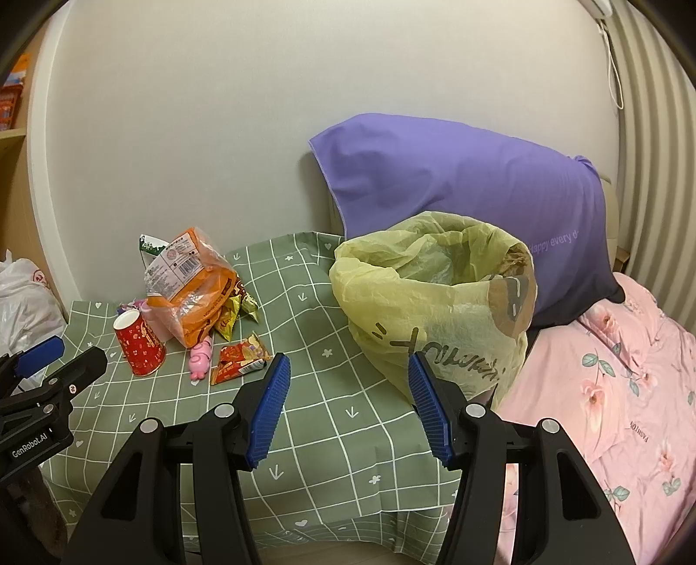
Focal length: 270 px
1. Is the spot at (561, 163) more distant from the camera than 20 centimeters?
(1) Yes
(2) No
(1) Yes
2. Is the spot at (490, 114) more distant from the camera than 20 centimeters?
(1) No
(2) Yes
(2) Yes
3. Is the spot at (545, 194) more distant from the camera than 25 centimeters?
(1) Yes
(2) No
(1) Yes
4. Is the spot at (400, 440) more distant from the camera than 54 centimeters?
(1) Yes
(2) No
(2) No
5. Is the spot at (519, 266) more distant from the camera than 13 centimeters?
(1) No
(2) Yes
(2) Yes
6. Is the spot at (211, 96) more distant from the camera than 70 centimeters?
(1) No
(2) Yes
(1) No
